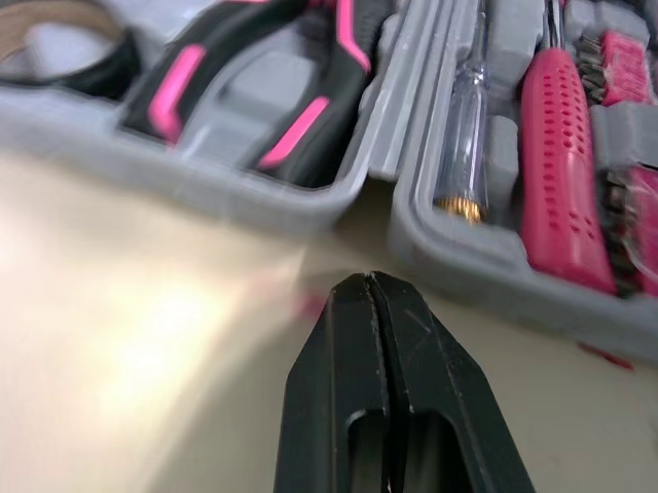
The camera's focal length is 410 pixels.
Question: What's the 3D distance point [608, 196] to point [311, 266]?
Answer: Roughly 84 mm in a straight line.

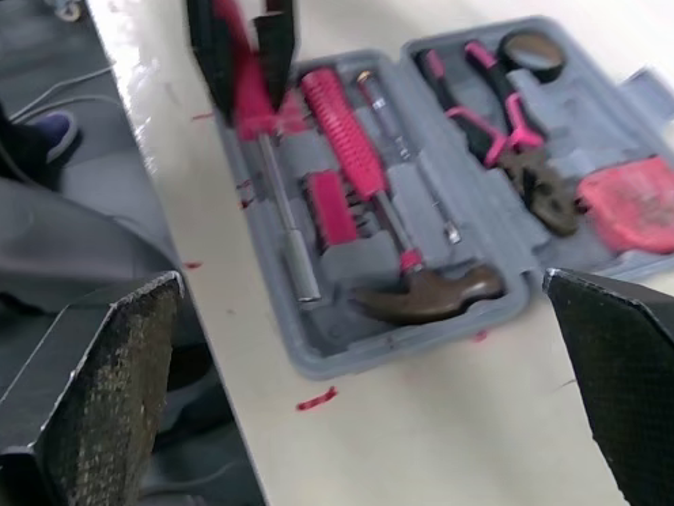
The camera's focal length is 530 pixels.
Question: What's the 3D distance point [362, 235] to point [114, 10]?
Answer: Roughly 280 mm in a straight line.

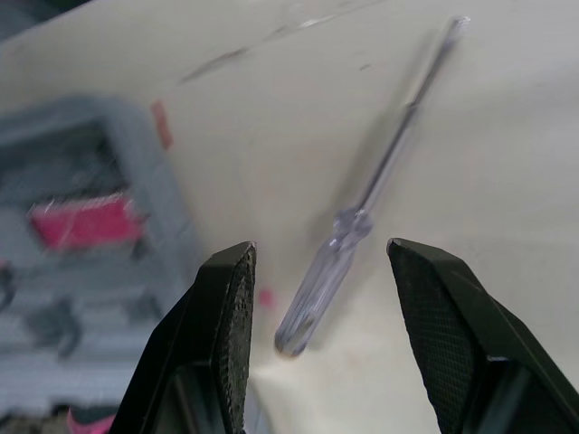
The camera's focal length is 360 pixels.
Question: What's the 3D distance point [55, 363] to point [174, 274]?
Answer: Roughly 96 mm in a straight line.

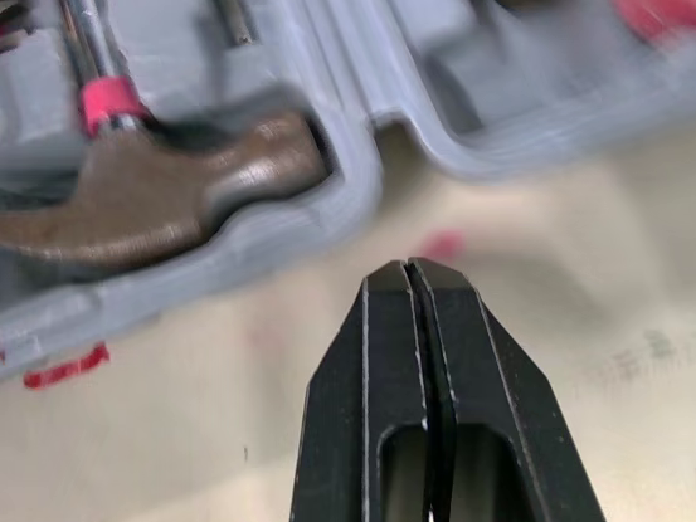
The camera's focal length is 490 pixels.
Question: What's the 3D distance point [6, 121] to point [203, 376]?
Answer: Roughly 67 mm in a straight line.

